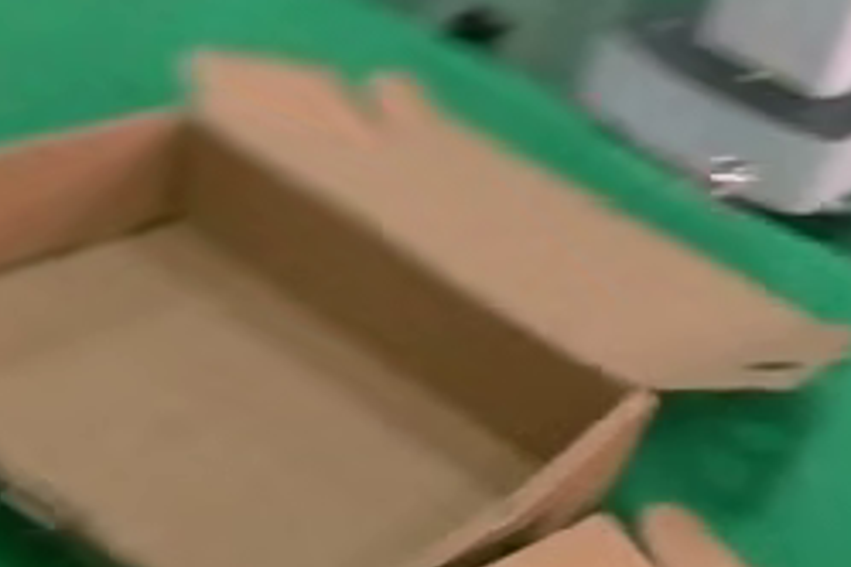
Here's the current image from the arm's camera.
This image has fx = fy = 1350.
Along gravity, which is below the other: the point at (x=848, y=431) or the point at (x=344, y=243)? The point at (x=848, y=431) is lower.
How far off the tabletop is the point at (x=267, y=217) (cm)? Its height is 2.8cm.
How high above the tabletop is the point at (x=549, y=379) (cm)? Its height is 3.3cm.
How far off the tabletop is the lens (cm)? The camera is at 31.3cm.
